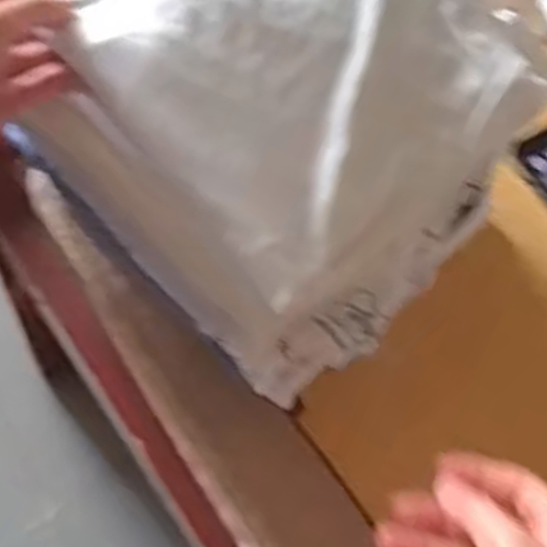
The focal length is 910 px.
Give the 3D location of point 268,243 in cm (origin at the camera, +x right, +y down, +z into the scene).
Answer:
(-0.2, -1.5, 44.5)

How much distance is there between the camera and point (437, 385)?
62.6 cm

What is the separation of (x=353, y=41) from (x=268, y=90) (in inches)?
2.05

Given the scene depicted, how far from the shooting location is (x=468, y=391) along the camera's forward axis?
627 millimetres

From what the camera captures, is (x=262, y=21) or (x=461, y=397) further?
(x=461, y=397)

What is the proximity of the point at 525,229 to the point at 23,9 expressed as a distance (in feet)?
1.226

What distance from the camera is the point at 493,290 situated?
632 mm

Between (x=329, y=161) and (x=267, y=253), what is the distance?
0.060 meters

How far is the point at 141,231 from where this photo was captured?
0.503 metres

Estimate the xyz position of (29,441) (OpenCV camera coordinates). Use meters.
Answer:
(-0.260, 0.176, 1.008)

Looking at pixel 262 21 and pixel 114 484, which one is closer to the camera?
pixel 262 21

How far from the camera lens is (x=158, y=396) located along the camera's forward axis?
1.943ft

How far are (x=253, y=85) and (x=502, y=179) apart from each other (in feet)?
0.821

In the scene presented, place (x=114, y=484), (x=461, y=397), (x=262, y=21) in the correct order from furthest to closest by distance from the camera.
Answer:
(x=114, y=484) > (x=461, y=397) > (x=262, y=21)

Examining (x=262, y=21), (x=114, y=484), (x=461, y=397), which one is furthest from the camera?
(x=114, y=484)

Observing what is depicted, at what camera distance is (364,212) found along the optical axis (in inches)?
18.12

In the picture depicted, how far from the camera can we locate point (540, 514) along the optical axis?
1.363 feet

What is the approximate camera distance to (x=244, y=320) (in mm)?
465

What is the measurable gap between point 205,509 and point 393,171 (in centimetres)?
25.6

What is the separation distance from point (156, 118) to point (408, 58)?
0.134 metres

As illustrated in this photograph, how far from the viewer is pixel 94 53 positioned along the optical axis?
1.472 ft

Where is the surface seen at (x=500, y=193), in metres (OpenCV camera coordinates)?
(0.160, -0.057, 0.639)
